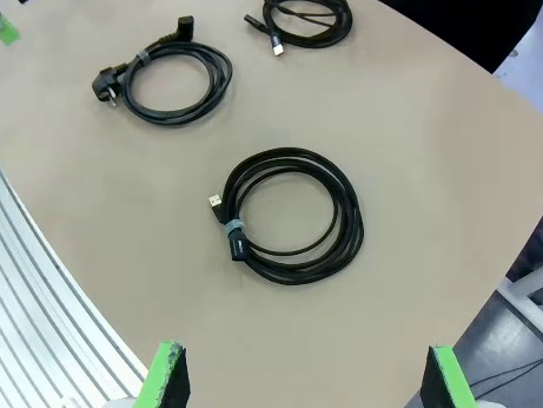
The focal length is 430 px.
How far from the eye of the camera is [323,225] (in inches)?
18.41

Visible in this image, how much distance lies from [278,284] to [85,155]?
0.31 m

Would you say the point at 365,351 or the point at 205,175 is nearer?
the point at 365,351

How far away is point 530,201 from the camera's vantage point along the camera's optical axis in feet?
1.54

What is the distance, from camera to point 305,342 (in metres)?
0.41

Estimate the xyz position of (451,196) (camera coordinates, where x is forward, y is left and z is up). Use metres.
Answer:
(0.476, -0.214, 0.011)

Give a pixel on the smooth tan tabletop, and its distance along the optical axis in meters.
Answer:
(444,176), 0.487 meters

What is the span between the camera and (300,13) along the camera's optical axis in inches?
23.54

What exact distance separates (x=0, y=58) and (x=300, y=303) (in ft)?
2.20

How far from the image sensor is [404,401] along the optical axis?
38.2 cm

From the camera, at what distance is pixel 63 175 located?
514 mm

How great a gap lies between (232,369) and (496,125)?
17.95 inches

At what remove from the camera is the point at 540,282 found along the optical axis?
1097 millimetres

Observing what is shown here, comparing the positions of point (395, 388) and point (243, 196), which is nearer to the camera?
point (395, 388)

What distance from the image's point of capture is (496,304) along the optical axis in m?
1.27

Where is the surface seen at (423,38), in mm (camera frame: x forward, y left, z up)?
(587, -227, 255)

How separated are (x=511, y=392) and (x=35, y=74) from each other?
153.1cm

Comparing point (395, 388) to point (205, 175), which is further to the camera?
point (205, 175)
